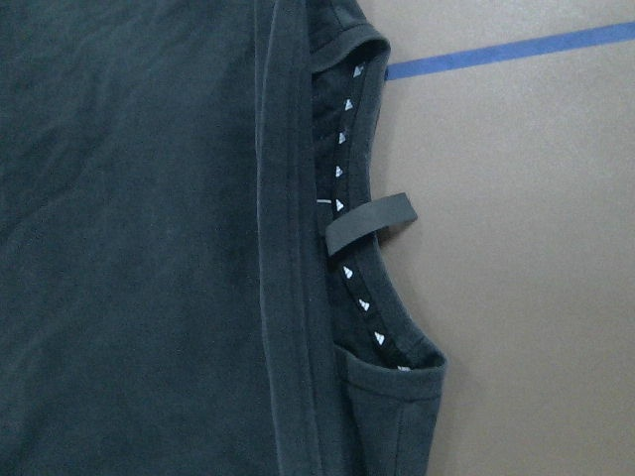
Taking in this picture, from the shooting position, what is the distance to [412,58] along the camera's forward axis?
26.4cm

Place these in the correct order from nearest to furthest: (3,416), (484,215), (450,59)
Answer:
(484,215) → (450,59) → (3,416)

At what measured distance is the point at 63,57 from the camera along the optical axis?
33.0 cm

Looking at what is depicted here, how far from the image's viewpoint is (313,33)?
276mm

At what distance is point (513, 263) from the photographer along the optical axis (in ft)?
0.749

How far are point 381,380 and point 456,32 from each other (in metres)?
0.195

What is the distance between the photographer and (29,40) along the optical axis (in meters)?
0.343

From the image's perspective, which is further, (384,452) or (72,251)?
(72,251)

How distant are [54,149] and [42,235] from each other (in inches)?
2.35

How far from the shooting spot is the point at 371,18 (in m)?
0.276

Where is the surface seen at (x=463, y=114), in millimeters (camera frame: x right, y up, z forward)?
(79, 66, 249)

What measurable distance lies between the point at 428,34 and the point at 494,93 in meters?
0.053

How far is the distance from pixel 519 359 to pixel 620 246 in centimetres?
7.2

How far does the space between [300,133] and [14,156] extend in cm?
21.1

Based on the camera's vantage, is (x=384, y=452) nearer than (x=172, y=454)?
Yes

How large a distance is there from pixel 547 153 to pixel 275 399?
188mm

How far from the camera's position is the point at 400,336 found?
22.8cm

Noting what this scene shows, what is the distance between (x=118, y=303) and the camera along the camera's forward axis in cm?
27.7

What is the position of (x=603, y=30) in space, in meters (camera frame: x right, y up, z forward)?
(0.148, 0.108, 0.238)

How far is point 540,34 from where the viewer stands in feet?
0.809

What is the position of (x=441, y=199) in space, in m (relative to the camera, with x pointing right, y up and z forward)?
(0.065, 0.020, 0.244)

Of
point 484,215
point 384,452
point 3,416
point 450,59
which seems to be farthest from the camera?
point 3,416

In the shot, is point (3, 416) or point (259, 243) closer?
point (259, 243)
